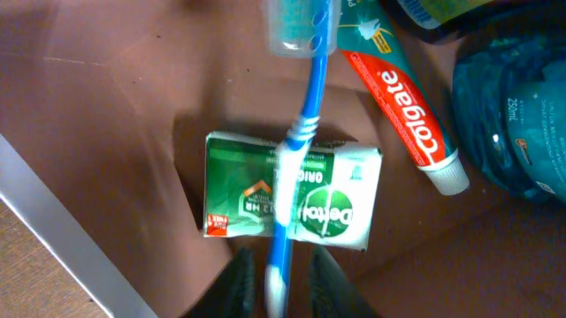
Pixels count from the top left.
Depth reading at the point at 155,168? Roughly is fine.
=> 150 millimeters
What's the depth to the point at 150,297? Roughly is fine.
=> 101 millimeters
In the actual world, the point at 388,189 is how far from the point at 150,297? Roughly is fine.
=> 134 millimeters
